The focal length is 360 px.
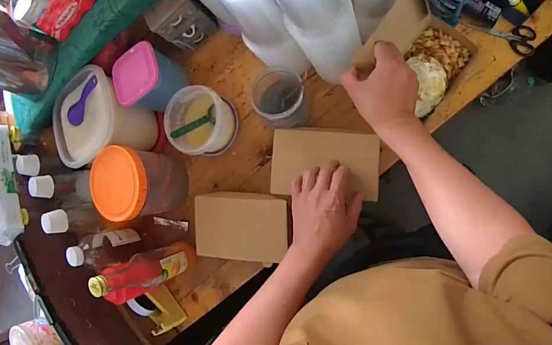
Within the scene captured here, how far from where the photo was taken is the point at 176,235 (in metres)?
0.739

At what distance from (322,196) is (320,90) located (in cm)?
23.4

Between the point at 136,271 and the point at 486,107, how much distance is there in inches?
50.11

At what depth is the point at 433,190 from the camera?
0.403 metres

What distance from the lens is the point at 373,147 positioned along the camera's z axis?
57.5 cm

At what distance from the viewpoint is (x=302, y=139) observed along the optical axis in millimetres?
605

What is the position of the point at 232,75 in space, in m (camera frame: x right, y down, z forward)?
(-0.094, -0.188, 0.703)

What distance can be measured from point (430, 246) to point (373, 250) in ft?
0.337

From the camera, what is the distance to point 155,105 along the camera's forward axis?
755 millimetres

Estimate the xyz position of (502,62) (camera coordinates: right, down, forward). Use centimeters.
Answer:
(41.5, -20.9, 55.4)

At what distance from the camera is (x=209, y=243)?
2.166 feet

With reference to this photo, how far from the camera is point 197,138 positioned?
0.674 meters

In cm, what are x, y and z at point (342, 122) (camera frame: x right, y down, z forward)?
(11.8, -8.8, 62.9)

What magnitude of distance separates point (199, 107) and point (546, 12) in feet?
2.366

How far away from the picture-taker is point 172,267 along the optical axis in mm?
632

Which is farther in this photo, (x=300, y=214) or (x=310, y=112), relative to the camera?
(x=310, y=112)

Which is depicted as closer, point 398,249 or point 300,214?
point 300,214

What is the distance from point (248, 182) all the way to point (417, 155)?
0.361 m

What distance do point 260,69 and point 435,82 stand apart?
1.095 ft

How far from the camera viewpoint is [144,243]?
767 millimetres
